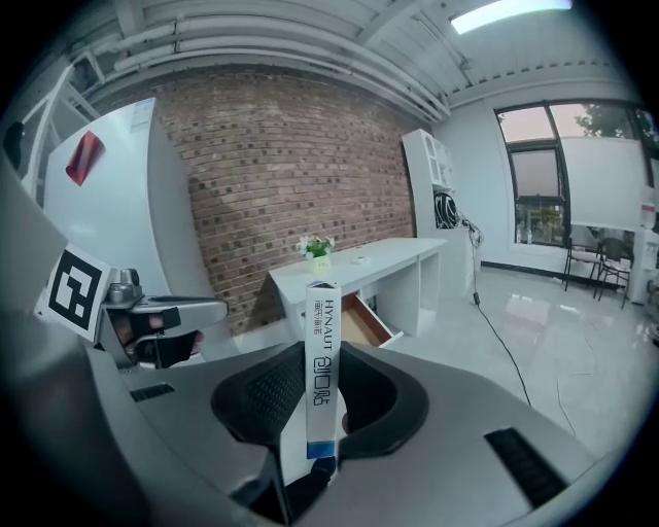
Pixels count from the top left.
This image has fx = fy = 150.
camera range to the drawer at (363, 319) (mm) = 729
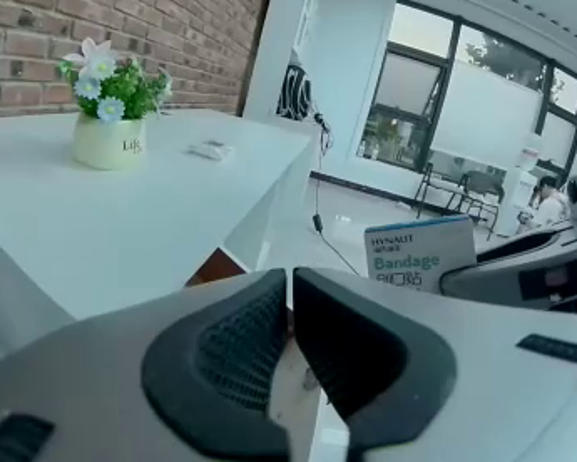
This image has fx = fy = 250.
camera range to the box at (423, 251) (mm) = 197
